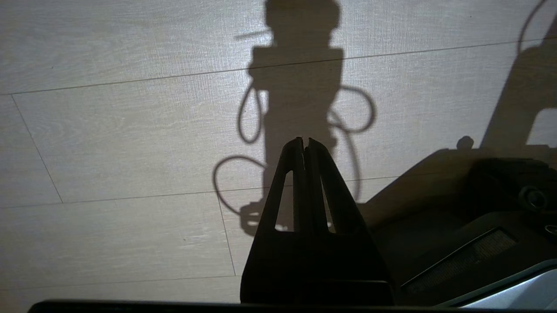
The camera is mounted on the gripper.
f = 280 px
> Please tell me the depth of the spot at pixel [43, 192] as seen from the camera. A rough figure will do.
Approximately 20 in.
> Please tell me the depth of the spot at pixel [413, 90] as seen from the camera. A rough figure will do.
Approximately 16 in.
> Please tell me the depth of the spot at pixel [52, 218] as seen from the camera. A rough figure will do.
Approximately 21 in.
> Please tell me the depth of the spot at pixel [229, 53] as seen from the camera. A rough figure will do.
Approximately 16 in.
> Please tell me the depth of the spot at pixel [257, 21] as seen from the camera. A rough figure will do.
Approximately 15 in.
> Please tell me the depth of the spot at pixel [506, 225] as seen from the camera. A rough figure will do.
Approximately 11 in.
